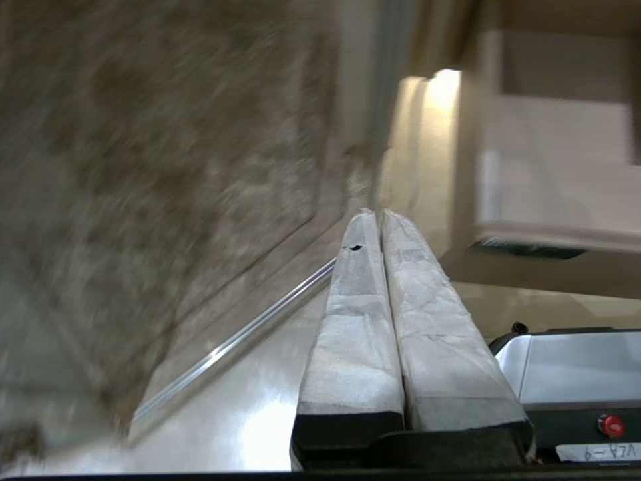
Question: camera to pixel 432,200 distance pls
(Unit: centimeters) Answer in a sentence.
Answer: The range from the camera to pixel 432,200 is 85.4 cm.

Question: Could you tell me how far apart pixel 193,61 and pixel 467,31 really are in centimeters? Answer in a sentence.
Answer: The distance of pixel 193,61 from pixel 467,31 is about 58.6 cm.

Question: What depth does the camera see pixel 193,61 at in centimeters? Answer in a sentence.
Answer: Along the camera's viewing axis, pixel 193,61 is 93.7 cm out.

Question: What's the camera's distance to pixel 243,262 in centimeters? Answer in a sentence.
Answer: Seen from the camera, pixel 243,262 lies at a depth of 81.5 cm.

Question: distance from camera to pixel 64,246 in centimeters? Answer in a sentence.
Answer: Pixel 64,246 appears at a camera distance of 83.4 cm.

Question: Distance to pixel 152,435 exceeds distance to pixel 467,31 by how much in centimeters? Answer in a sentence.
Answer: In this image, pixel 152,435 is behind pixel 467,31 by roughly 15.6 cm.

Question: For this image, is pixel 555,198 less than 27 cm away from the camera?
Answer: Nope

